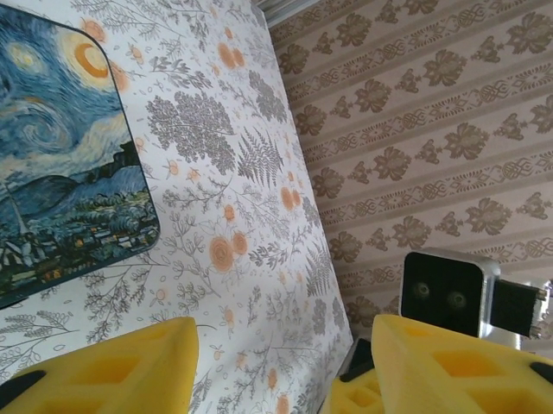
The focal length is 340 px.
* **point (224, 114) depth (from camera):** 45.2 cm
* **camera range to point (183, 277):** 31.1 cm
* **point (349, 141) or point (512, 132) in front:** Point (512, 132)
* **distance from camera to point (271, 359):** 40.4 cm
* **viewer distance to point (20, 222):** 13.6 cm
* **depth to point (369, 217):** 68.7 cm
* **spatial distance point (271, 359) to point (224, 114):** 31.9 cm
